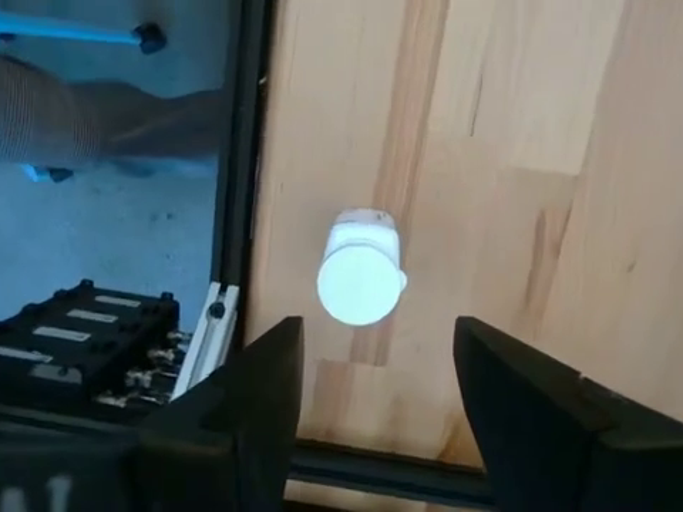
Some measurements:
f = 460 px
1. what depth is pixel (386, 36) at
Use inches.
10.4
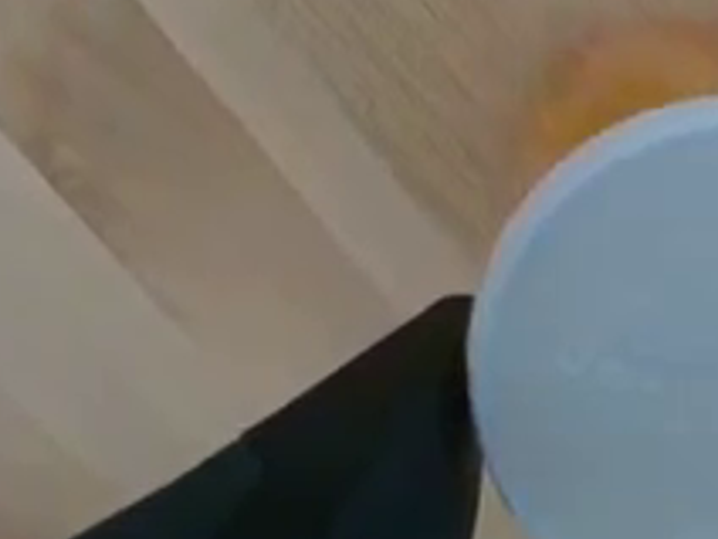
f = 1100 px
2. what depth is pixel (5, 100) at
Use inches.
11.9
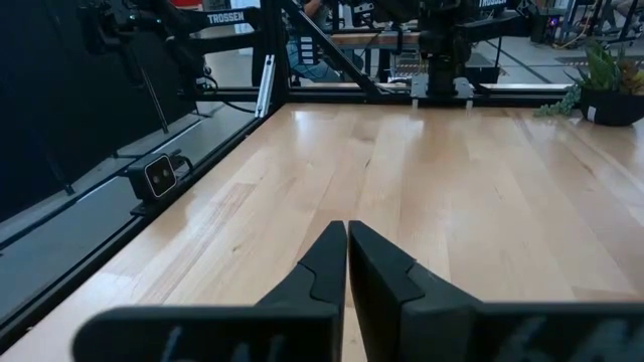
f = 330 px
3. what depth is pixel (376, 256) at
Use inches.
3.3
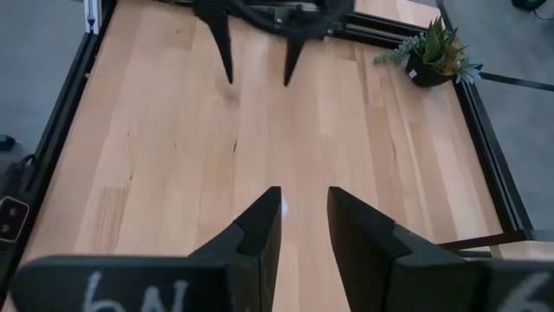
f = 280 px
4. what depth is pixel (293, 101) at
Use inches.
20.0
